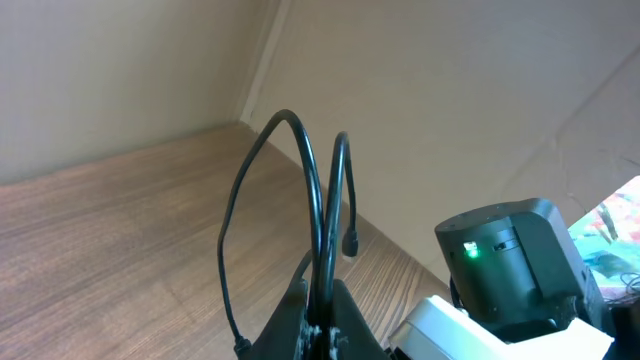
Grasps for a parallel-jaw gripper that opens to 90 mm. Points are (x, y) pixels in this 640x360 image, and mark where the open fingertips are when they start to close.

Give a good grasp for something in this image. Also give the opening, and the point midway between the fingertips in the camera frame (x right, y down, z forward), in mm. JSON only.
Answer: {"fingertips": [[327, 238], [359, 246]], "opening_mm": 58, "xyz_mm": [37, 99, 521]}

